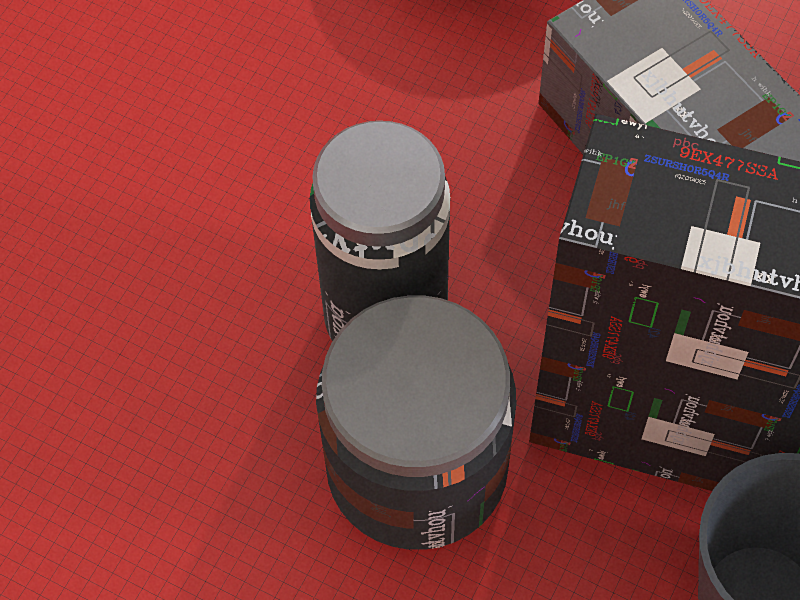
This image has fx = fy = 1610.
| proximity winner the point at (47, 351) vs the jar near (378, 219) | The jar near (378, 219). |
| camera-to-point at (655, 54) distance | 78.0 cm. |
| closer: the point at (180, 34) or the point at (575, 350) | The point at (575, 350). |
